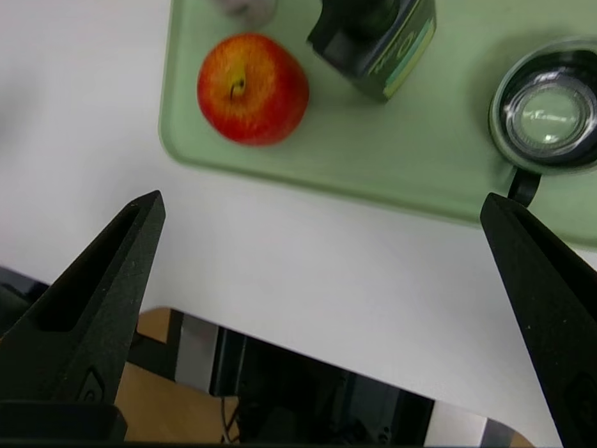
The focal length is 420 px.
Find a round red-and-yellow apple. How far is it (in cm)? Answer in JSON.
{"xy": [252, 84], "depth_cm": 28.2}
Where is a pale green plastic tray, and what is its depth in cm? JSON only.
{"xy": [402, 154], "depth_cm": 31.3}
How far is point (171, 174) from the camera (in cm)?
39.1
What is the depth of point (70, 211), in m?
0.443
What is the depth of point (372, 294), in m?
0.332
